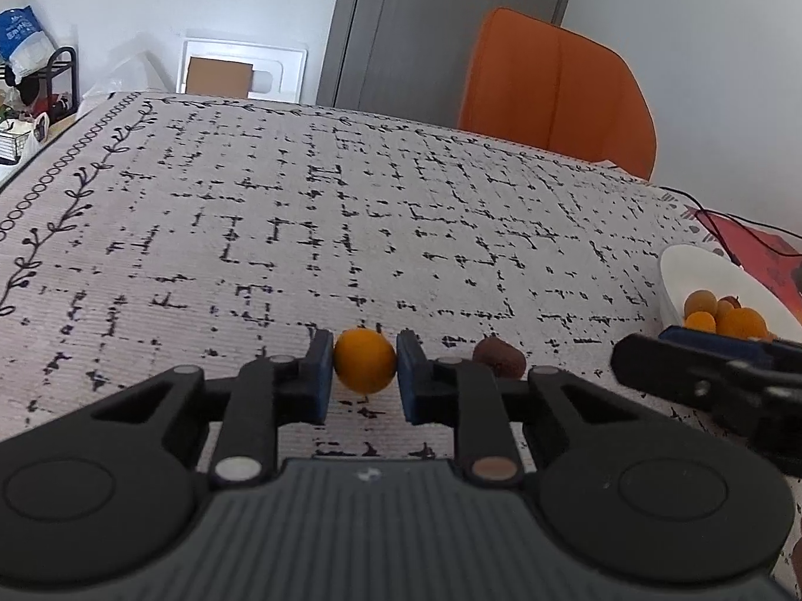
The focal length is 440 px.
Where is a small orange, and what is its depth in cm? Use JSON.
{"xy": [364, 361], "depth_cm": 13.0}
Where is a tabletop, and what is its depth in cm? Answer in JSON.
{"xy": [313, 221], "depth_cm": 26.4}
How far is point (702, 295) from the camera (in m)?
0.25
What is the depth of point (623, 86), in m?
0.75
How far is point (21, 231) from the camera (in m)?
0.19
